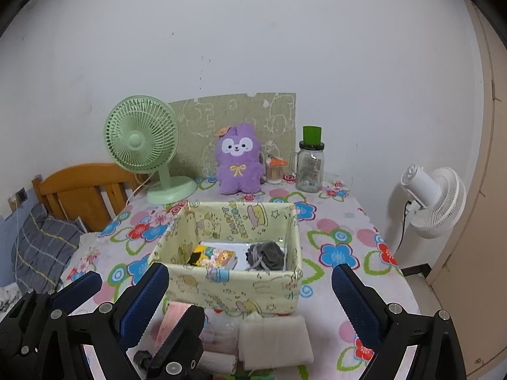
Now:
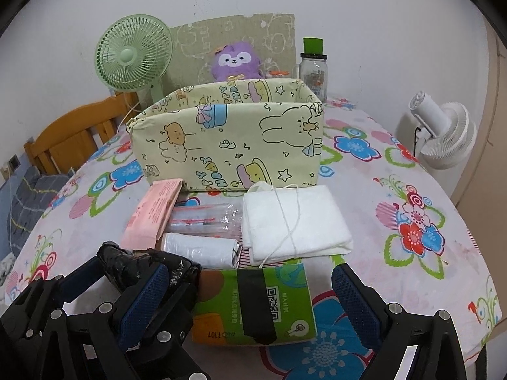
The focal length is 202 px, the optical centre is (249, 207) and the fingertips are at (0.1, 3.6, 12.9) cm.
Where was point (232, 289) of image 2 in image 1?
out of view
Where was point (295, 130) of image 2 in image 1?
[279, 288]
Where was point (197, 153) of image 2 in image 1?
[206, 292]
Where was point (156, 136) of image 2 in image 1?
[174, 277]
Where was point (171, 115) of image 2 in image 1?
[186, 270]
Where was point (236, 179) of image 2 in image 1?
[235, 307]
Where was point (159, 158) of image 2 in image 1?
[176, 289]
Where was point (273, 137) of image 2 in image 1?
[263, 290]
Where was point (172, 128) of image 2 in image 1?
[187, 277]
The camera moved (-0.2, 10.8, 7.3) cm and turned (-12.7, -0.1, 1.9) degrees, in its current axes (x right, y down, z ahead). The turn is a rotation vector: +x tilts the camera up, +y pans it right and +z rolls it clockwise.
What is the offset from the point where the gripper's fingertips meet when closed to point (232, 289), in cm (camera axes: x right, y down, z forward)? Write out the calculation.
In image 1: out of view, so can't triangulate
Depth ~ 11.8 cm
Right of the camera ~ -1.1 cm
Down from the camera ~ 5.1 cm
From the fingertips = (right, down, depth) - fingertips = (-1.1, 5.1, 11.8) - (0.1, 3.6, 12.9) = (-1.2, 1.5, -1.1) cm
Between the fingers? maybe
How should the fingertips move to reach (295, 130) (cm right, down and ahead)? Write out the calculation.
In image 1: (279, 288)
Lens distortion: too large to triangulate
Depth ~ 16.2 cm
Right of the camera ~ 4.0 cm
Down from the camera ~ -6.6 cm
From the fingertips = (right, down, depth) - fingertips = (4.0, -6.6, 16.2) - (0.1, 3.6, 12.9) = (3.9, -10.2, 3.3) cm
Between the fingers? no
